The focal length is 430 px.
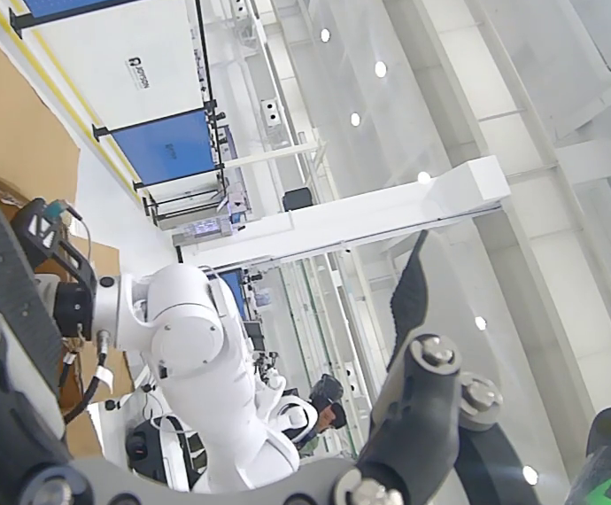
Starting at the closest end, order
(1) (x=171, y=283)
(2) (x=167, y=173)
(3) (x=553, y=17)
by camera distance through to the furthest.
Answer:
(1) (x=171, y=283) → (2) (x=167, y=173) → (3) (x=553, y=17)

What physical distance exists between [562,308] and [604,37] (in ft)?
11.520

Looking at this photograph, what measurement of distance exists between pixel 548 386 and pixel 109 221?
6.713 metres

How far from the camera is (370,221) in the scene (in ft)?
21.290

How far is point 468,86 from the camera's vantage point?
251.43 inches

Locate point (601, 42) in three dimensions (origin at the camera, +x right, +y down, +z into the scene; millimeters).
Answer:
(3636, -2585, 5560)

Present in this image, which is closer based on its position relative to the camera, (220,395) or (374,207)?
(220,395)

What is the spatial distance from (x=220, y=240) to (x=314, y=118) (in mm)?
2894

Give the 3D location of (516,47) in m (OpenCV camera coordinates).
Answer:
(3.016, -2.946, 6.425)

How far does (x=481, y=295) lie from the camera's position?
7172mm

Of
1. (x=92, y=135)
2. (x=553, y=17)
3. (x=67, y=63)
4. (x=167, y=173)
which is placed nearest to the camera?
(x=67, y=63)

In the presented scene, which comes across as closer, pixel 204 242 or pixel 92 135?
pixel 92 135

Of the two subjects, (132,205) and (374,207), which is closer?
(132,205)

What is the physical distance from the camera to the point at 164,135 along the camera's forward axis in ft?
12.010

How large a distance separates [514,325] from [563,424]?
1.510 meters

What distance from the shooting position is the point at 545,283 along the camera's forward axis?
6493 mm

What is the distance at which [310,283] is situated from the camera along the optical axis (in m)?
7.834

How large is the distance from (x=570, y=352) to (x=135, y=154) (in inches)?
245.66

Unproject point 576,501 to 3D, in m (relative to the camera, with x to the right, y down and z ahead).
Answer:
(0.287, 0.268, 0.514)

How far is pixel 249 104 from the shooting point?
6.767m

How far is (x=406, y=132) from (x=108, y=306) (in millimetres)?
7129

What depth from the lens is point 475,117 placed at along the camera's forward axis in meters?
6.388

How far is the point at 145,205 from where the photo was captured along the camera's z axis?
16.016 feet
